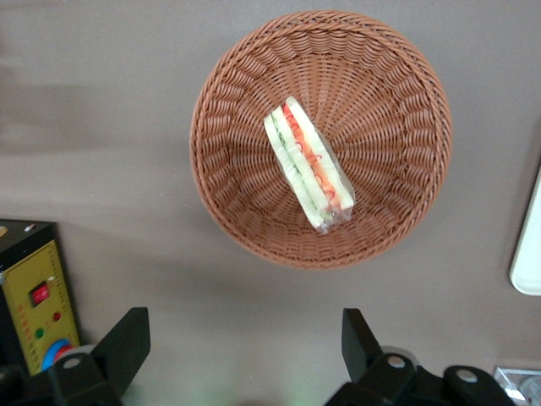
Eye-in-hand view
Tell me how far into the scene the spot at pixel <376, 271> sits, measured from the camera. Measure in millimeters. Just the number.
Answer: 480
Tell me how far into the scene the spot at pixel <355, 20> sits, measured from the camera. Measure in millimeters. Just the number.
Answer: 315
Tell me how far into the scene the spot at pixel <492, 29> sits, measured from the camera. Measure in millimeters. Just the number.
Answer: 359
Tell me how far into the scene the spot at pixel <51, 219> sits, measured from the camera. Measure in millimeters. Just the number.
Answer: 490
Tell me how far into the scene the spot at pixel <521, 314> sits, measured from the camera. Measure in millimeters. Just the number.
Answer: 486
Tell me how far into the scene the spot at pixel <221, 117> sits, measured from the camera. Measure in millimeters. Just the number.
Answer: 390
